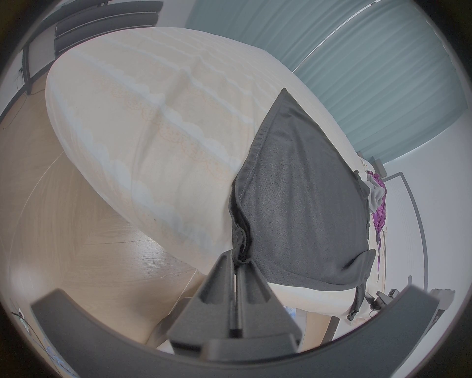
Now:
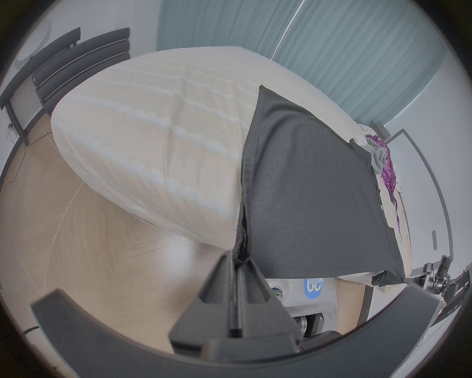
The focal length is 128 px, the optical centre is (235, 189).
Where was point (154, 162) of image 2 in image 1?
[123, 152]
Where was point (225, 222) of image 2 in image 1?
[206, 258]
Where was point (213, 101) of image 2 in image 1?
[226, 91]
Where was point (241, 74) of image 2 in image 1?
[263, 75]
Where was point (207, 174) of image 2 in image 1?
[194, 188]
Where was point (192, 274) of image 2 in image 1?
[159, 277]
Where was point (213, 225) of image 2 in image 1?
[189, 256]
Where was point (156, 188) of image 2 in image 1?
[119, 191]
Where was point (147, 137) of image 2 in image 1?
[126, 115]
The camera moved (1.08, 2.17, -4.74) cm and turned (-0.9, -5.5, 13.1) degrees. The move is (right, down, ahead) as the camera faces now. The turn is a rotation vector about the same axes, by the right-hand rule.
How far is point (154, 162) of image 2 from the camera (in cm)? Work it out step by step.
Match in image 1: (123, 152)
Lens distortion: too large to triangulate
Depth by eye ≈ 13.7 cm
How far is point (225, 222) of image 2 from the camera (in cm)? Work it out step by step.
Match in image 1: (206, 258)
Lens distortion: too large to triangulate
Depth by eye ≈ 15.1 cm
